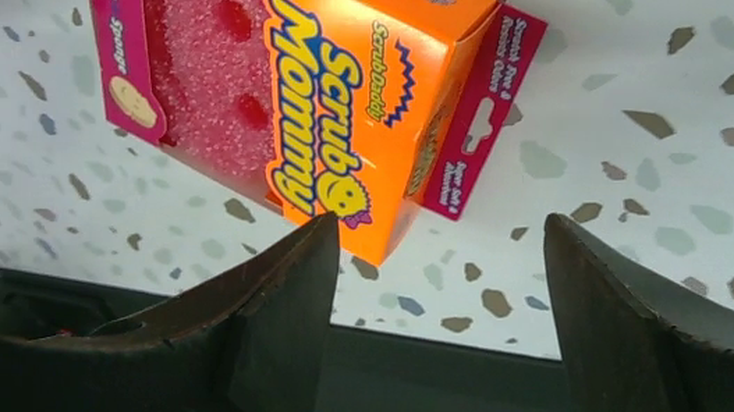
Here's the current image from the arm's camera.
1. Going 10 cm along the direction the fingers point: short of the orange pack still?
No
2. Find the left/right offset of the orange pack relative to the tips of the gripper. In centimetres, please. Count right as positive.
-2.0
